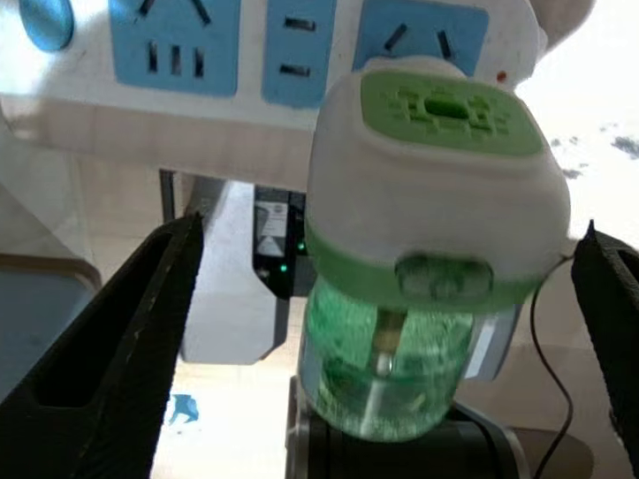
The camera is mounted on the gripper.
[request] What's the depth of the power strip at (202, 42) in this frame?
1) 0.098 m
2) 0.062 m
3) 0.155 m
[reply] 3
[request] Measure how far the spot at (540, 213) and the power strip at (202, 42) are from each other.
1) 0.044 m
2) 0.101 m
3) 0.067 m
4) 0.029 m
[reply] 2
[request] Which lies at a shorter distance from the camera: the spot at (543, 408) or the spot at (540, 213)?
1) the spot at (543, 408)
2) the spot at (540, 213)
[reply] 2
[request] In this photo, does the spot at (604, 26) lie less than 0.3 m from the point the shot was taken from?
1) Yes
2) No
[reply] 1
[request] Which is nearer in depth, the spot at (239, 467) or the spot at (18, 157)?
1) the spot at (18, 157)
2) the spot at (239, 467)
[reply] 1
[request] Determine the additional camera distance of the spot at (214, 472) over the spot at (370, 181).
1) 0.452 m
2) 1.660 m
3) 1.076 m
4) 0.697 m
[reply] 2
